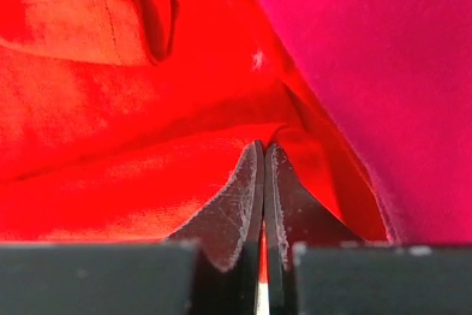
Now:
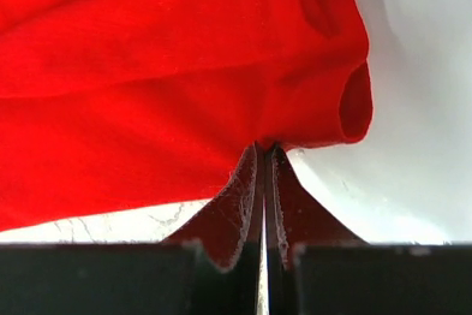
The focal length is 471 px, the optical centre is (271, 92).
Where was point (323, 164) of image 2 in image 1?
out of view
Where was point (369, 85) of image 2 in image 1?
out of view
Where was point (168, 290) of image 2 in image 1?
on the gripper
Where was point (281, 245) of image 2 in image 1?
on the gripper
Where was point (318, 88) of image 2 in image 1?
out of view
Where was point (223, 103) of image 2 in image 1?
out of view
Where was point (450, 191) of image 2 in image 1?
out of view
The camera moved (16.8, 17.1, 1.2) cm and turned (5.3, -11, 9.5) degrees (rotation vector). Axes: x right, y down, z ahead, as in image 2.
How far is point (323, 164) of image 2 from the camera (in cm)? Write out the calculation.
In image 1: out of view, so can't triangulate
Depth by eye: about 15.9 cm
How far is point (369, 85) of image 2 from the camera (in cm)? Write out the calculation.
In image 1: out of view, so can't triangulate
Depth by eye: about 14.4 cm
